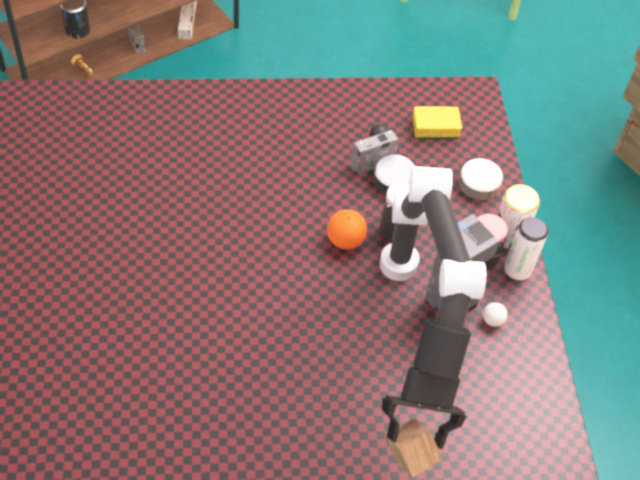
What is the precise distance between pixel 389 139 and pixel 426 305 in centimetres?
35.4

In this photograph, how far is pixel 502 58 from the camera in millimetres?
3331

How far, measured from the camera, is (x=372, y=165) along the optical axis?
6.580 ft

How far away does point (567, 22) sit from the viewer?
3.459m

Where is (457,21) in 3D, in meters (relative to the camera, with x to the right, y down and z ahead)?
(0.472, -0.751, 3.427)

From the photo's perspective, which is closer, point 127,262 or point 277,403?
point 277,403

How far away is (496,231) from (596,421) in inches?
37.85

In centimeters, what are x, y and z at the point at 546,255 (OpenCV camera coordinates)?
(64.9, 4.4, 285.8)

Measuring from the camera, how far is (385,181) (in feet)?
6.418

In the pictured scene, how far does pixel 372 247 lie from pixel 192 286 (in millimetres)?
350

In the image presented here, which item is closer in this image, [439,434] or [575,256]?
[439,434]

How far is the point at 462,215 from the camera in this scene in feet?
6.439

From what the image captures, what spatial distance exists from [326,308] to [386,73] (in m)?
1.600

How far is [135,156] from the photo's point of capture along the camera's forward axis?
1999mm

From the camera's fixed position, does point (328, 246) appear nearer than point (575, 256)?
Yes

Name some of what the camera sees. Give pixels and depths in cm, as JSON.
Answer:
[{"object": "can", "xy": [391, 171], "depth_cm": 197.2}]

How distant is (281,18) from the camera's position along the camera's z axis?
3.380 m

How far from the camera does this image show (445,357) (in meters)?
1.424
